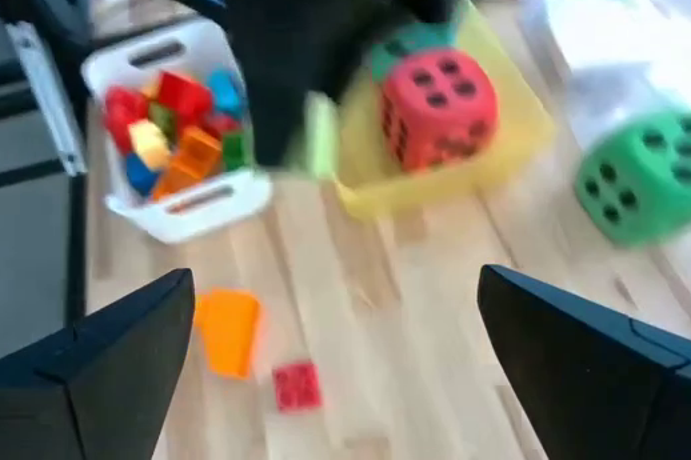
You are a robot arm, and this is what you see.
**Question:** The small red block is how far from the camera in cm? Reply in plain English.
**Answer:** The z-distance from the camera to the small red block is 32.7 cm.

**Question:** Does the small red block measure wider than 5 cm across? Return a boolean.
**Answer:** false

